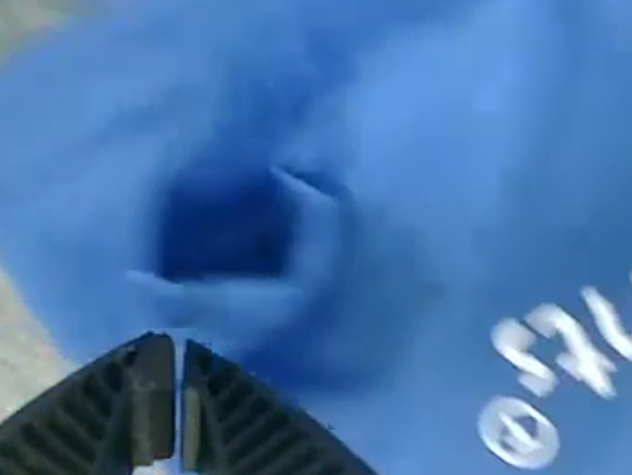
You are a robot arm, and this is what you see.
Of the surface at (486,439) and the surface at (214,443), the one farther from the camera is the surface at (486,439).
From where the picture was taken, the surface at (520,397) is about 17 cm away.
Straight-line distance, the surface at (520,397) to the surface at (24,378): 11 cm.
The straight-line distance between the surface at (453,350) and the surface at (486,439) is 2 cm.
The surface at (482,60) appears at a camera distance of 15 cm.
